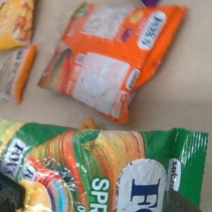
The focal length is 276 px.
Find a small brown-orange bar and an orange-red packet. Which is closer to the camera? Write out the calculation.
Small brown-orange bar: pixel (16, 72), depth ≈ 45.2 cm
Orange-red packet: pixel (110, 57), depth ≈ 30.1 cm
Depths: 30.1 < 45.2
Answer: orange-red packet
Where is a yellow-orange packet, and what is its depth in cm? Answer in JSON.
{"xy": [12, 21], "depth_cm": 51.7}
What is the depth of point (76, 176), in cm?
16.1
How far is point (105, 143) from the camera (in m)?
0.162
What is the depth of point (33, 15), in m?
0.512
